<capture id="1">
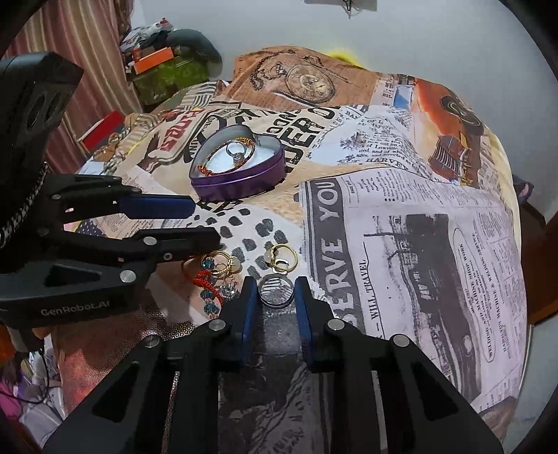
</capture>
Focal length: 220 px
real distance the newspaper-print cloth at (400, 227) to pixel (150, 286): 0.191 metres
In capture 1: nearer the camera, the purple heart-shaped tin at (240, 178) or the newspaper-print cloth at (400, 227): The newspaper-print cloth
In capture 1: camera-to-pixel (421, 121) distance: 0.296 metres
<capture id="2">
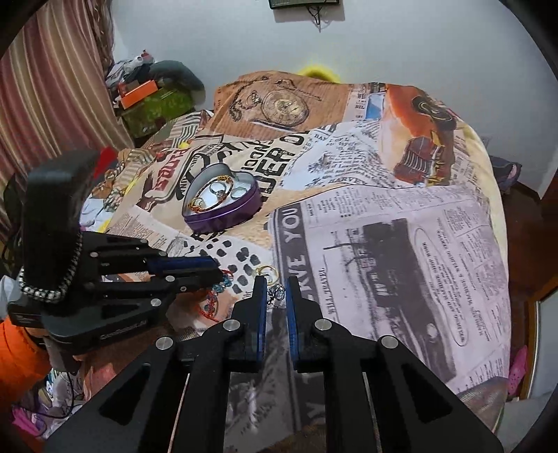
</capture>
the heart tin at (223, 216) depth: 0.248 metres
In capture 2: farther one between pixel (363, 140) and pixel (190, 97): Pixel (190, 97)
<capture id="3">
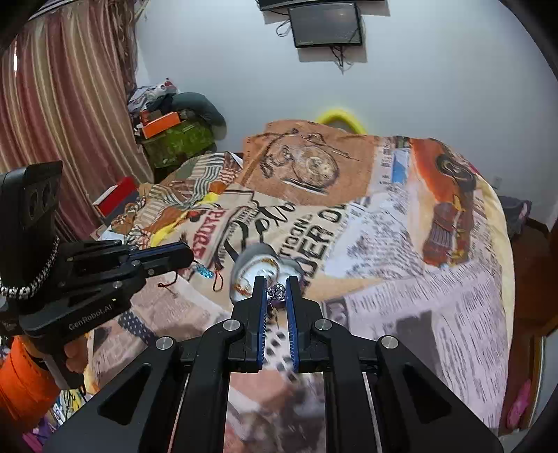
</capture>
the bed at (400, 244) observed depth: 0.287 metres
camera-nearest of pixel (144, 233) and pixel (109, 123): Pixel (144, 233)
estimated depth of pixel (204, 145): 1.608 metres
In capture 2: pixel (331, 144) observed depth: 0.329 metres
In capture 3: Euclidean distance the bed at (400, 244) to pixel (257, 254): 0.220 metres
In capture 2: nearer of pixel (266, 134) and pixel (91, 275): Pixel (91, 275)
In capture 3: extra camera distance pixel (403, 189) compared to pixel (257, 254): 0.083 metres
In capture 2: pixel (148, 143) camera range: 1.000 metres
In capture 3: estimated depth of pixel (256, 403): 0.153 metres
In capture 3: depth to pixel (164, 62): 1.304 metres
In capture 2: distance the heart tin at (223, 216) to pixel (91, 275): 0.162 metres
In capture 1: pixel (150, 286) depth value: 0.123 metres
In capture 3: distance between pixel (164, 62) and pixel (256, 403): 2.234 metres
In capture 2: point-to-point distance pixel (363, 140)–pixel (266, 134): 0.249 metres
